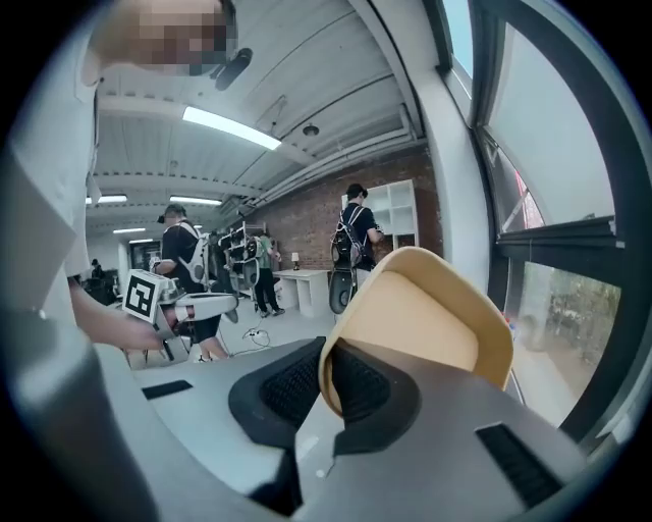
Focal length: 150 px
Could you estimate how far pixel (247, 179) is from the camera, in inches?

118.3

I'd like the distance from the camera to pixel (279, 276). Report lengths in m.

2.889

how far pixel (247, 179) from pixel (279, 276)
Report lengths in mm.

2347

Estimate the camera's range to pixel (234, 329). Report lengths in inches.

79.9

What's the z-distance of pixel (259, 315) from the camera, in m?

2.606

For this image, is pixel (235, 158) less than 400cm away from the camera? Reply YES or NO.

YES

